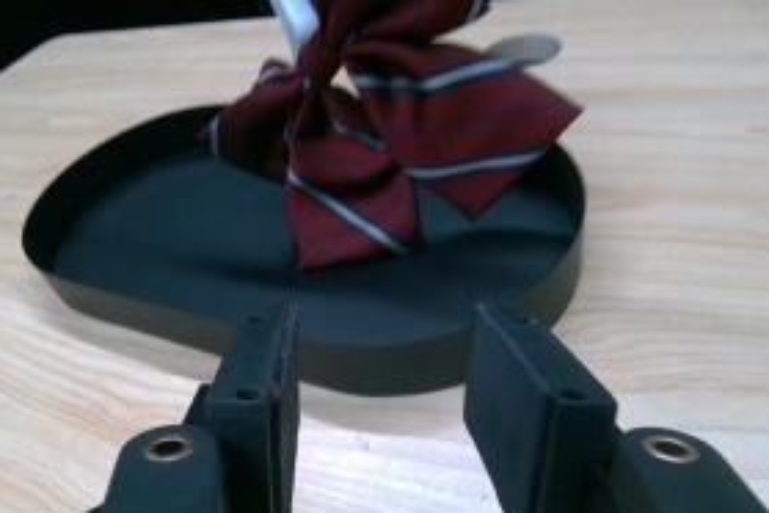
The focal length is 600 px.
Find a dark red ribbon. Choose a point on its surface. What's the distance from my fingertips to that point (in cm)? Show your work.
Where the fingertips would meet: at (382, 365), depth ≈ 11.2 cm
Dark red ribbon: at (447, 122), depth ≈ 23.5 cm
Ahead = object depth - fingertip depth = 23.5 - 11.2 = 12.3 cm
Right of the fingertips ≈ 3.5 cm
Down from the fingertips ≈ -8.8 cm
Distance = √(ahead² + right² + down²) = √(12.3² + 3.5² + (-8.8)²) = 15.5 cm
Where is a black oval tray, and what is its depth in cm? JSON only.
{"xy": [155, 230], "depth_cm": 34.1}
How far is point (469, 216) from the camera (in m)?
0.264
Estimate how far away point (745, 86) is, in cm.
30.2
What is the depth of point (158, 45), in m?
0.566
